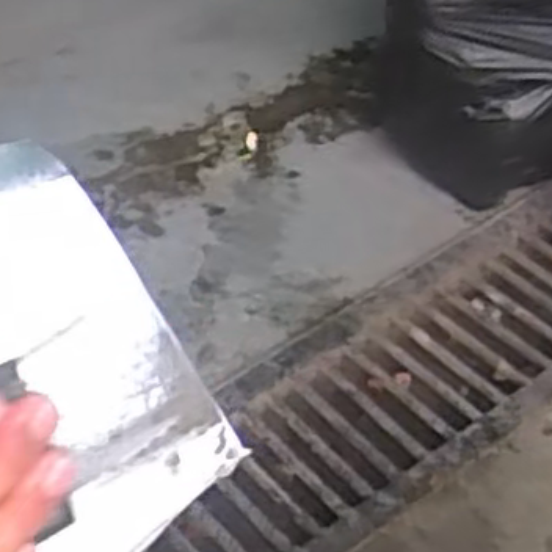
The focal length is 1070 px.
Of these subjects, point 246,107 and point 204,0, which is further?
point 204,0

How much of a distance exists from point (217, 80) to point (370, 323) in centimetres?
70.6

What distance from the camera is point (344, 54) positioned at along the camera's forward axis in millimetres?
2207

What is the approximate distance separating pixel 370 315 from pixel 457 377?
0.16m

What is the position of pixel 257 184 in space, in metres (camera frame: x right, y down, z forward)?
(-0.033, -0.164, 1.908)

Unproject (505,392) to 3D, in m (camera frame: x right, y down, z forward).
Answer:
(0.335, 0.170, 1.620)

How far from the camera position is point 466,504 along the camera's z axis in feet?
4.65

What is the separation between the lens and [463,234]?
1.80 metres

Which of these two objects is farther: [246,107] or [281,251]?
[246,107]

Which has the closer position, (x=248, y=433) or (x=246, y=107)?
(x=248, y=433)

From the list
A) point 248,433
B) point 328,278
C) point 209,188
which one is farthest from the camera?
point 209,188

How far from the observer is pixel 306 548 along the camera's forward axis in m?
1.38

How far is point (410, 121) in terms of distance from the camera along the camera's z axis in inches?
78.35

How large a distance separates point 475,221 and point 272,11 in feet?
2.44

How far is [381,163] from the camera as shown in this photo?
1.96 metres

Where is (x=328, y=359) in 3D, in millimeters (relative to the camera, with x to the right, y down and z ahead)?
(77, 124, 1609)

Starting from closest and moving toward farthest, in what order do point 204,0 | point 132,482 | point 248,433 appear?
point 132,482
point 248,433
point 204,0

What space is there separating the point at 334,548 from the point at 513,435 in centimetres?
32.0

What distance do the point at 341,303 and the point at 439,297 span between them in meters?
0.16

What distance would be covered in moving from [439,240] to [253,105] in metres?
0.50

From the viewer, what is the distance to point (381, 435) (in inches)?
60.66

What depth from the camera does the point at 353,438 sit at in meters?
1.52

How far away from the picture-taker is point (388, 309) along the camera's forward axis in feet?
5.54
